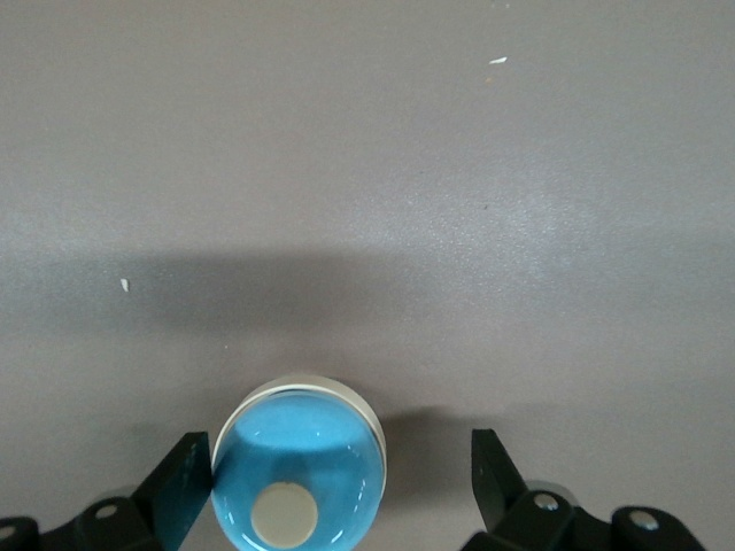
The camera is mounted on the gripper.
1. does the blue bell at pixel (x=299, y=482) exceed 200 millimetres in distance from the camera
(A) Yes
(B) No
B
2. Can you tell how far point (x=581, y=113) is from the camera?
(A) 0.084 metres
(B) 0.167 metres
B
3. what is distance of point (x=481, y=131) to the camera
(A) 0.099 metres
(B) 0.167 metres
B
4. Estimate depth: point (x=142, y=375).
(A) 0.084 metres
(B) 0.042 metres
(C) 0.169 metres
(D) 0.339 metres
C
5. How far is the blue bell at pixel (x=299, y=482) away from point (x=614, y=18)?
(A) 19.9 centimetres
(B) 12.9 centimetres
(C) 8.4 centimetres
A
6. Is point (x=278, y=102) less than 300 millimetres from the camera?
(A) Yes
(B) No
A
